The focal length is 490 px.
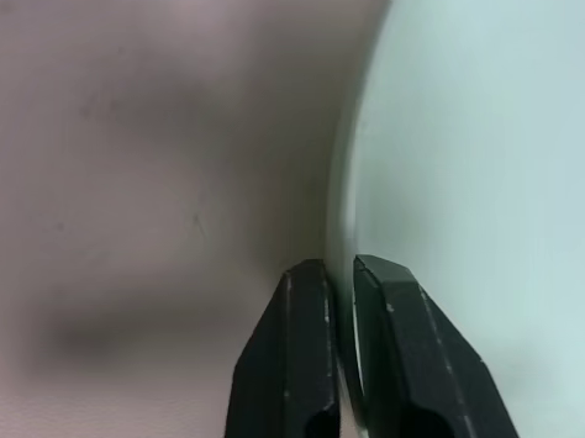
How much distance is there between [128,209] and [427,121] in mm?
74

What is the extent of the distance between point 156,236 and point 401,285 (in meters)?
0.06

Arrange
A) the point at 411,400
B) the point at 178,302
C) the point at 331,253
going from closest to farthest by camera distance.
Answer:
the point at 411,400
the point at 331,253
the point at 178,302

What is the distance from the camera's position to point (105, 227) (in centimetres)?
10.9

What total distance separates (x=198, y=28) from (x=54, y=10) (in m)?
0.03

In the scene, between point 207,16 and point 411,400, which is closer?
point 411,400

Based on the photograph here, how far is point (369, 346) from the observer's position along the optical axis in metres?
0.08

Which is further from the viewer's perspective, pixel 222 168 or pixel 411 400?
pixel 222 168

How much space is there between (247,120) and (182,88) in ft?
0.06

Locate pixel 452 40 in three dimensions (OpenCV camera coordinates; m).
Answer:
(0.040, -0.044, 0.123)

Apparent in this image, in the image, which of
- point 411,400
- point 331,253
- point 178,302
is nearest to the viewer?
point 411,400

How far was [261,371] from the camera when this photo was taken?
0.07 m

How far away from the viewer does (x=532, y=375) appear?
5.73 inches

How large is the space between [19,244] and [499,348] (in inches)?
4.85

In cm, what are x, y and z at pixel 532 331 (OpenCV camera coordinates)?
(6.9, 3.2, 14.4)

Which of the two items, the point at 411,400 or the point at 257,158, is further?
the point at 257,158

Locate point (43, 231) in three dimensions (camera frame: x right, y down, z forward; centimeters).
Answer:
(-5.4, 0.3, 10.4)

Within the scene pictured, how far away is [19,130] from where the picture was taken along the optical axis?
0.334 feet

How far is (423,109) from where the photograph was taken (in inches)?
4.68

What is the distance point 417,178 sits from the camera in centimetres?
11.7

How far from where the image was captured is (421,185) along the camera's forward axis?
11.8 cm

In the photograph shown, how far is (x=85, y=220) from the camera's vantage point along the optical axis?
10.7 cm

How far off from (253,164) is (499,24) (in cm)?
7.3
